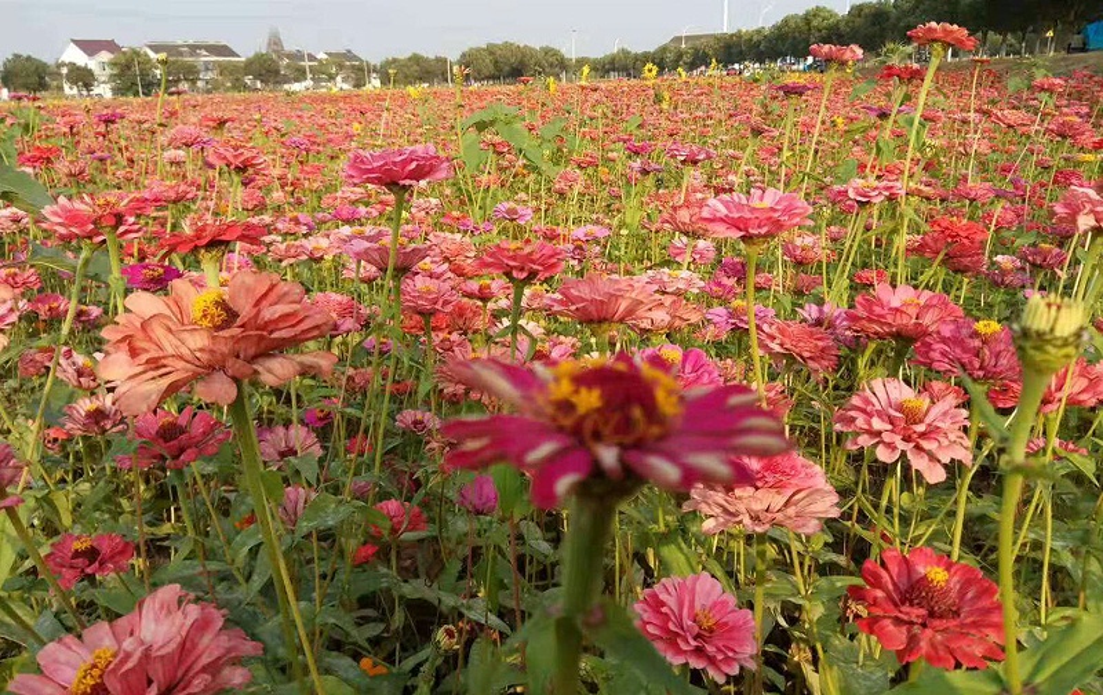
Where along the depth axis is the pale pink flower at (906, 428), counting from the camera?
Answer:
0.468 m
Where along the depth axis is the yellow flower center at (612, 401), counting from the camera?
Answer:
0.230 m
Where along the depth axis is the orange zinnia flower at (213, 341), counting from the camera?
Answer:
0.331 m
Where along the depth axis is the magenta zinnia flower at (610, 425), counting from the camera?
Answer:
0.227 m
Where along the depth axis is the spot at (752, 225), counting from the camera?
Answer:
0.496 m
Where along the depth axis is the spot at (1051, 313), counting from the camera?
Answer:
0.279 m
